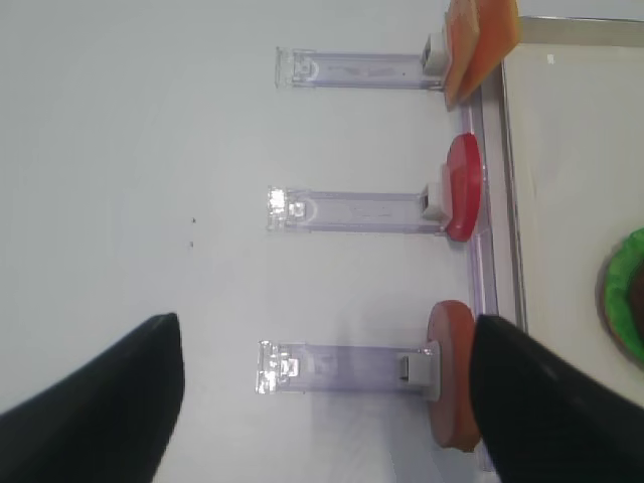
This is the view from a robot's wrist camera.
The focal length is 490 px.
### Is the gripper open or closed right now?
The gripper looks open, with its two dark fingers apart.

### Ranking the spot at pixel (x=8, y=73) and the tomato at pixel (x=462, y=185) by distance from the camera, which comes out farther?
I'd go with the spot at pixel (x=8, y=73).

### What's the distance from my viewpoint to the spot at pixel (x=30, y=136)? No need to be exact.
Approximately 44 centimeters.

### Compute the depth of the spot at pixel (x=6, y=110) in camera coordinates. No need to be exact.
Its depth is about 45 centimeters.

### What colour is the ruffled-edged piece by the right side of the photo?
Bright green

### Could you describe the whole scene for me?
Three clear plastic strips lie in parallel on a pale surface, each with a small white block and a flat coloured piece at its right end. On the right is a white tray-like area holding more pieces that look like toy food. Two blurry dark gripper fingers show in the lower part of the view.

### Please verify whether the lens is less than 20 centimeters from the cheese at pixel (x=481, y=36). (yes/no)
no

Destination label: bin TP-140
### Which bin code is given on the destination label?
TP-140

